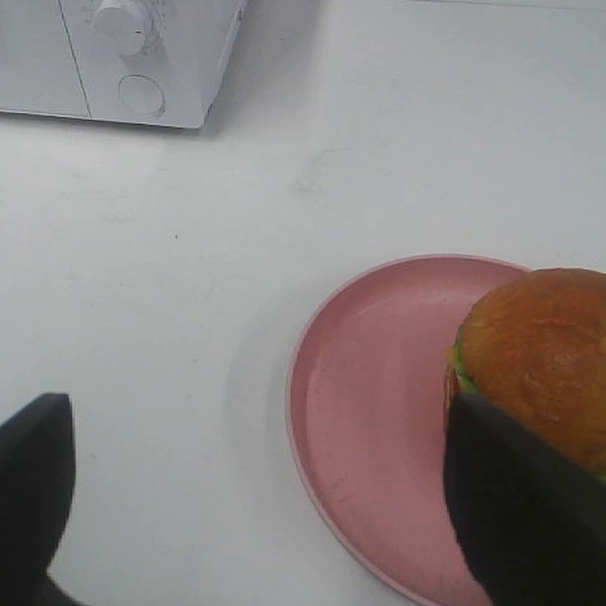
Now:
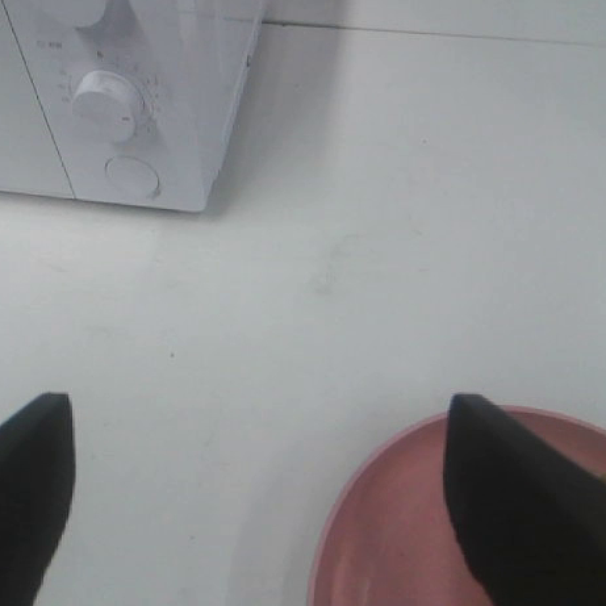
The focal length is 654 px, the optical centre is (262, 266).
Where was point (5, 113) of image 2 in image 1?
[35, 36]
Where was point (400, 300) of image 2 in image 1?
[367, 194]
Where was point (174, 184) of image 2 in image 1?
[176, 102]
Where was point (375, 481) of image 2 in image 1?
[342, 315]
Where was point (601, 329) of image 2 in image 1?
[534, 212]
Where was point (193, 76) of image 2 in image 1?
[194, 0]
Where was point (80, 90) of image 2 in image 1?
[101, 7]
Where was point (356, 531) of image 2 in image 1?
[327, 350]
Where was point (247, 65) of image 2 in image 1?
[239, 19]
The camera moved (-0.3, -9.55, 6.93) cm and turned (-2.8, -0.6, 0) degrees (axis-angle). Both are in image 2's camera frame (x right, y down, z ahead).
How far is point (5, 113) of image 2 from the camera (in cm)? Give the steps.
Same point in image 1: (35, 36)
Lens distortion: small
With the camera's turn undone = (35, 36) rotated by (2.8, 0.6, 0) degrees = (38, 0)
Disparity in y = 0 − 113 = -113 px
Pixels from centre = 0 − 266 = -266 px
Depth = (focal length × move down − pixels from centre × move ahead) ÷ disparity = (654 × (-9.55) − (-266) × 6.93) ÷ (-113) = (-6245.7 − (-1843.38)) ÷ (-113) = -4402.32 ÷ (-113) = 39.0 cm
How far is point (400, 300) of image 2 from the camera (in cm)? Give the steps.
Same point in image 1: (367, 194)
Lens distortion: small
With the camera's turn undone = (367, 194) rotated by (2.8, 0.6, 0) degrees = (375, 161)
Disparity in y = 161 − 300 = -139 px
Pixels from centre = 161 − 266 = -105 px
Depth = (focal length × move down − pixels from centre × move ahead) ÷ disparity = (654 × (-9.55) − (-105) × 6.93) ÷ (-139) = (-6245.7 − (-727.65)) ÷ (-139) = -5518.05 ÷ (-139) = 39.7 cm
